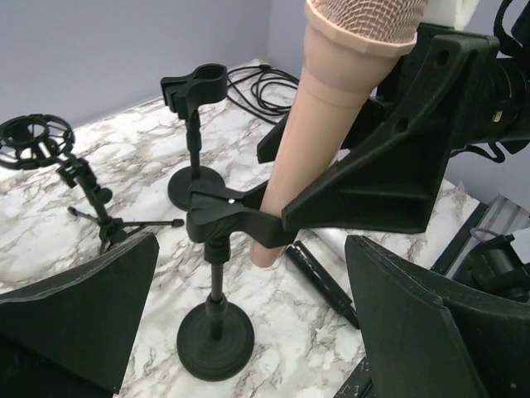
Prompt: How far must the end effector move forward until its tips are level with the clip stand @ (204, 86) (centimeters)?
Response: 33.4 cm

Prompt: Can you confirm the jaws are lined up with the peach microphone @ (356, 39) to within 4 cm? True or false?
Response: false

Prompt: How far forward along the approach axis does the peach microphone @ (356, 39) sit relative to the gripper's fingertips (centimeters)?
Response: 5.2 cm

